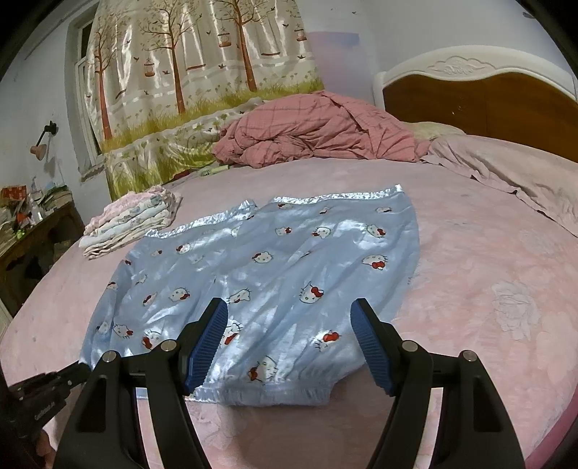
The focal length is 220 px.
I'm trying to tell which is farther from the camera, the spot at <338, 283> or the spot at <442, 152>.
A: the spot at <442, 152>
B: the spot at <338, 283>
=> A
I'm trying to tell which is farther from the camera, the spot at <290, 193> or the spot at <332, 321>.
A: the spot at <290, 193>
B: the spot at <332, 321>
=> A
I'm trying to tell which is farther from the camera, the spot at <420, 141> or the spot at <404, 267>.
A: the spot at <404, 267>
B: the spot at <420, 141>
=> B
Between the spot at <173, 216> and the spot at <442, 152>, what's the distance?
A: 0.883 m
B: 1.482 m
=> A
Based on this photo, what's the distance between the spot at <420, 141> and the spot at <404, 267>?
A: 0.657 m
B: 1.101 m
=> A
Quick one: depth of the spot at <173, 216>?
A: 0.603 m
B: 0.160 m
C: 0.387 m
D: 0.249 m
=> A
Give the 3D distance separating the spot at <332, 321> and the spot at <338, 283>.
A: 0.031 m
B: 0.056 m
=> B
